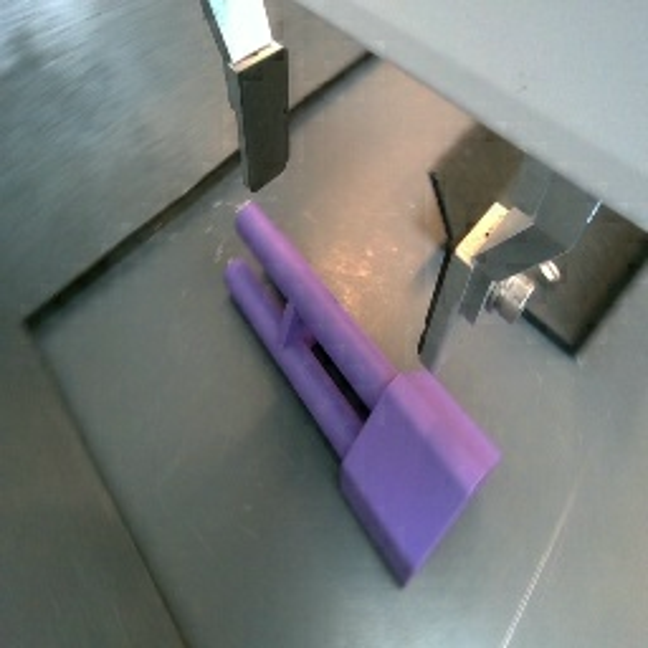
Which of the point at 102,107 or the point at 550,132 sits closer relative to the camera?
the point at 550,132

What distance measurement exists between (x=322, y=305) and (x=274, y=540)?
8.1 centimetres

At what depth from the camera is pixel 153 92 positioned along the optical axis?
0.808ft

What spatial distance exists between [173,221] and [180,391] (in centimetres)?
9.6

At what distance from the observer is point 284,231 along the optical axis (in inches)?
10.02

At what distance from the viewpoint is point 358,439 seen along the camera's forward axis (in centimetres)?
15.8

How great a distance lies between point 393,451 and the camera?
0.15 metres

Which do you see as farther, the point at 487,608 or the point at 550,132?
the point at 487,608

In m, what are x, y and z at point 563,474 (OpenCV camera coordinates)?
(0.117, 0.053, 0.186)

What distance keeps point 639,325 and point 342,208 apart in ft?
0.59

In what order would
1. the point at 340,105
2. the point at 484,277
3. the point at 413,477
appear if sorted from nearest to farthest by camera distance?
the point at 484,277 → the point at 413,477 → the point at 340,105

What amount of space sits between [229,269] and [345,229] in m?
0.08

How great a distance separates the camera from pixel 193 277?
0.786ft

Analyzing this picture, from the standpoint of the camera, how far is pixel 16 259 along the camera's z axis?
213 mm

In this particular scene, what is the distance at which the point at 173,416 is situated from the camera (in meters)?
0.20

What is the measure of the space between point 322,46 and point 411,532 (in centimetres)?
27.6

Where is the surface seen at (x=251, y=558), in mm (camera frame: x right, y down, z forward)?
(-28, 76, 172)

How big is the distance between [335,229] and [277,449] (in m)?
0.12

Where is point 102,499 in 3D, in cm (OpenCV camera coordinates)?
(-9.3, 5.7, 17.2)

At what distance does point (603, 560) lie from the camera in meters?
0.17

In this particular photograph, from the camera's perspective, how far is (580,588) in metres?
0.17

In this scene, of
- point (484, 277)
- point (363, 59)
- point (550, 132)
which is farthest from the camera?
point (363, 59)

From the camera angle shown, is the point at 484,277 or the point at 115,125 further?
the point at 115,125
